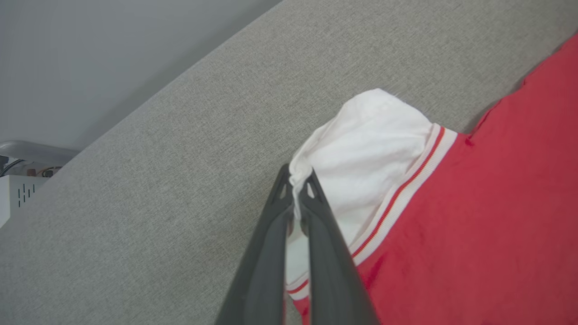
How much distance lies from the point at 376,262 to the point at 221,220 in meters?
0.109

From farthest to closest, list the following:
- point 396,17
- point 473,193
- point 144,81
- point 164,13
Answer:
point 144,81 > point 164,13 > point 396,17 > point 473,193

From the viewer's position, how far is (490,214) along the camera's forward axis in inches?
5.54

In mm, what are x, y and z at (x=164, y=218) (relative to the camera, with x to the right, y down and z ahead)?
(-93, 47, 163)

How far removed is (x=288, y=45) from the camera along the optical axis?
17.9 cm

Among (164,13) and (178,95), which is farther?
(164,13)

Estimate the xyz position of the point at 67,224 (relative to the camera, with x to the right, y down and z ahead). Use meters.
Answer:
(-0.183, 0.057, 0.175)

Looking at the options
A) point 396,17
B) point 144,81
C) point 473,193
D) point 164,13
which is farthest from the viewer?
point 144,81

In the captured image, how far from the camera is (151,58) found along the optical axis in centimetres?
34.3

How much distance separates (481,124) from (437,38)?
73 mm

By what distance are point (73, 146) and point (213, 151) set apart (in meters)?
0.443

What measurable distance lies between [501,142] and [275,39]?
185 millimetres

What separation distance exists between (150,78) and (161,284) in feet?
1.133

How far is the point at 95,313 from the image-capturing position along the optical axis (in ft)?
0.522

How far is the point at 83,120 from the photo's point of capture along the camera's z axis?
38.0cm

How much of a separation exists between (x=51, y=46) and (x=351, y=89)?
1.162ft

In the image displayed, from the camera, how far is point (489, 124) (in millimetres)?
150

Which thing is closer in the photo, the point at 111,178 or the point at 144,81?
the point at 111,178

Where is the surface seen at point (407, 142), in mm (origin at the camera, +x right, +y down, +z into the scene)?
(80, -9, 147)

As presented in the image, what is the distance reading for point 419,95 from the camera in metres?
0.159

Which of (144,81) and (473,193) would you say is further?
(144,81)

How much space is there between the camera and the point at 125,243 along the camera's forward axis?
0.164m

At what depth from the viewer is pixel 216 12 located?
1.073ft
